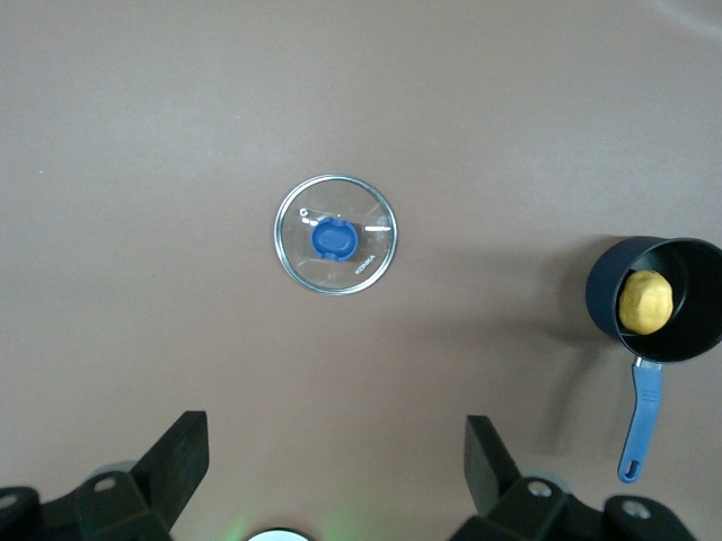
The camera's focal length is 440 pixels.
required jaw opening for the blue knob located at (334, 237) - 6.0 cm.
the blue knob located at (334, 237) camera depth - 56.6 cm.
